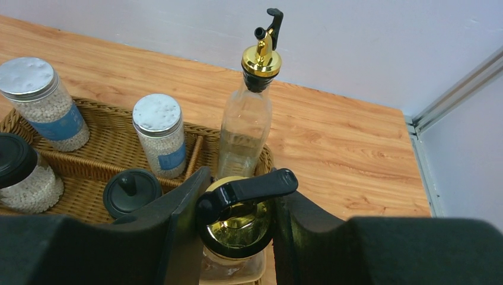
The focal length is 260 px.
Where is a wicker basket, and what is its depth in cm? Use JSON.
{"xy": [86, 166], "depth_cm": 36.2}
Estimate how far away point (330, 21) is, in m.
0.48
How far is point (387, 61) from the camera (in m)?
0.53
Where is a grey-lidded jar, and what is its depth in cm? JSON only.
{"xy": [32, 87], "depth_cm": 28.8}
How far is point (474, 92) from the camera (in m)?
0.54
